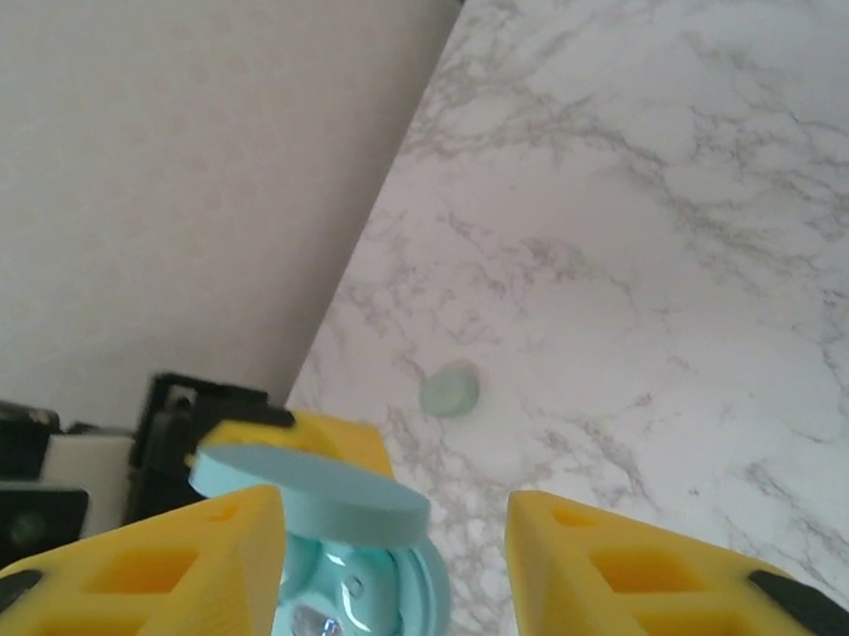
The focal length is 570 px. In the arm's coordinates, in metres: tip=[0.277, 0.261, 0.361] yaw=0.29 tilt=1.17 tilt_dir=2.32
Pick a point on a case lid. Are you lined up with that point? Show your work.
Case lid: at (320, 486)
Where the gripper would land, going straight down: right of the image
Gap right in the image: about -0.024 m
Gap up in the image: about 0.007 m
Image right, in the arm's axes = (cos(yaw), sin(yaw)) = (cos(0.29), sin(0.29)) = (0.958, 0.286)
Image up, in the arm's axes = (-sin(yaw), cos(yaw)) = (-0.286, 0.958)
Move = gap right * image right + gap up * image up = -0.024 * (0.958, 0.286) + 0.007 * (-0.286, 0.958) = (-0.025, 0.000) m
Goal = tip + move = (0.277, 0.261) + (-0.025, 0.000) = (0.252, 0.261) m
Distance to move = sqrt((-0.025)^2 + 0.000^2) = 0.025 m
Lined up (within 0.02 m)? 0.025 >= 0.02, so no
